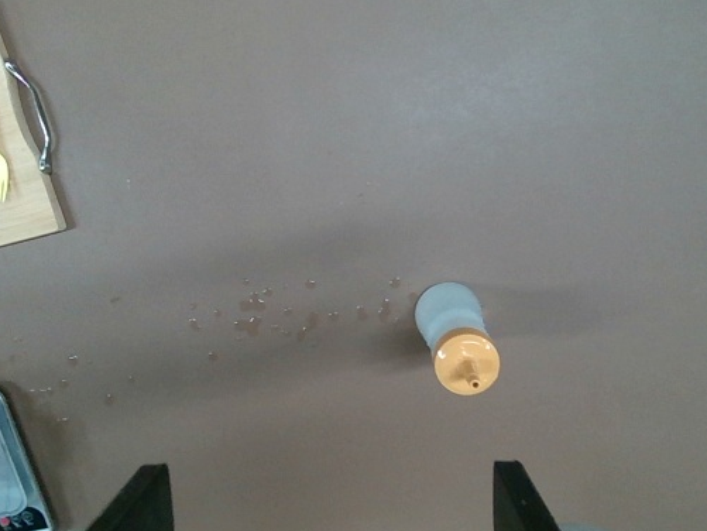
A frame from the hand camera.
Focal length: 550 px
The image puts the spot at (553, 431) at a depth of 24.2 inches.
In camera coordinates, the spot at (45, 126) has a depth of 22.8 inches.
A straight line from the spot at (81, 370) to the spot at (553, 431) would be 21.6 inches long.
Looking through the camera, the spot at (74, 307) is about 24.5 inches away.
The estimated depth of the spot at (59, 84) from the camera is 22.7 inches.
